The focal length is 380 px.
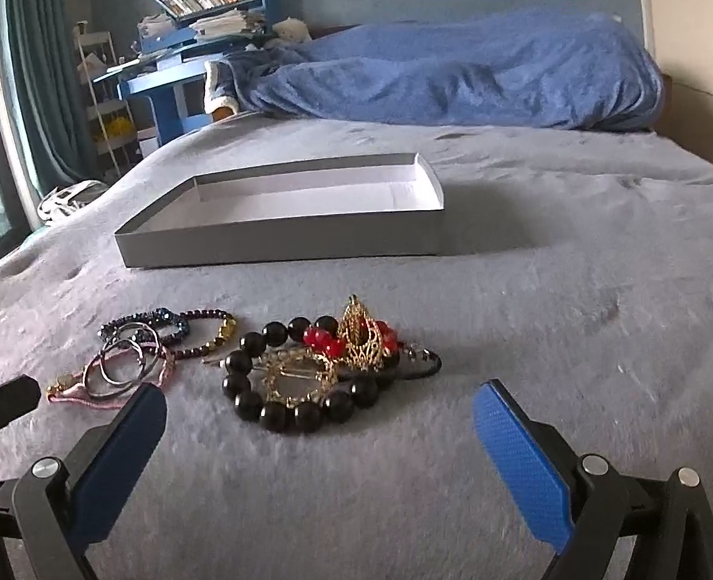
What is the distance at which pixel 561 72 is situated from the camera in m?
0.796

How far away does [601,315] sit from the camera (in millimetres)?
213

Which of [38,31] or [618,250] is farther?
[38,31]

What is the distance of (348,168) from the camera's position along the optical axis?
0.443 m

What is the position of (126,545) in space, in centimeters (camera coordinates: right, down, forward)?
(-8.7, 10.2, 10.5)

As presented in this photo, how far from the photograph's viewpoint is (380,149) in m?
0.629

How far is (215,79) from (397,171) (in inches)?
35.06

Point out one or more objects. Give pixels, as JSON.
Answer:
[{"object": "blue desk", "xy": [166, 91]}]

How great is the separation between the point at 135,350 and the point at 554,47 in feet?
3.839

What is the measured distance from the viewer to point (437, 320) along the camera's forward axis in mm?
226

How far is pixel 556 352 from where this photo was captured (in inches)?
7.53

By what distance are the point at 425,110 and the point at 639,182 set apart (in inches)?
25.62

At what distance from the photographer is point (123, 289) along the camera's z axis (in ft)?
0.952

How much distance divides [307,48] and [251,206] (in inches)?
45.20

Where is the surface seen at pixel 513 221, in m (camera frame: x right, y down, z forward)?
(0.150, -0.064, 0.341)

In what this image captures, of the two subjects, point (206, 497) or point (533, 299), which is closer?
point (206, 497)

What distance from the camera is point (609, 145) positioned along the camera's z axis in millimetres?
657

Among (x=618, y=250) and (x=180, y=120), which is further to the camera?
(x=180, y=120)
